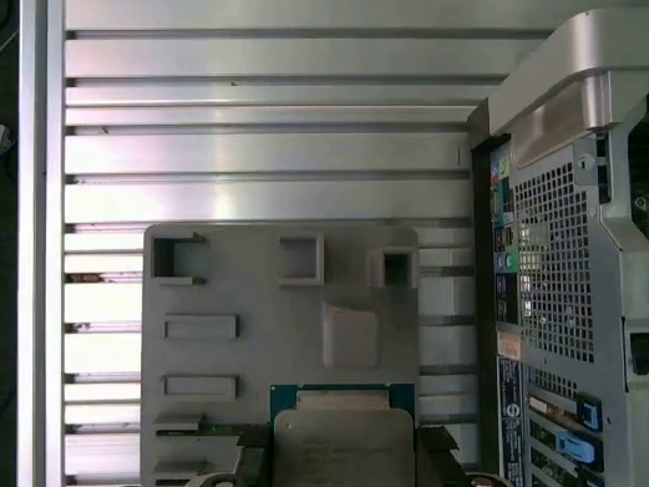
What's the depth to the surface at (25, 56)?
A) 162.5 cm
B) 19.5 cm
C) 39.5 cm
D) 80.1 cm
C
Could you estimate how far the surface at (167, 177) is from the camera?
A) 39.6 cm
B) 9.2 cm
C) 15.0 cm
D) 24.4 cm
A
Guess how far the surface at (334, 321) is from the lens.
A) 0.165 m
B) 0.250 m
B
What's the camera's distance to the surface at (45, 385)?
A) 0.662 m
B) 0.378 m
B
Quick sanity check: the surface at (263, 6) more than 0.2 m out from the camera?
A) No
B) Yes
B
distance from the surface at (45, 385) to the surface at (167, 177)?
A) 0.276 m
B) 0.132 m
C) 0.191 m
C
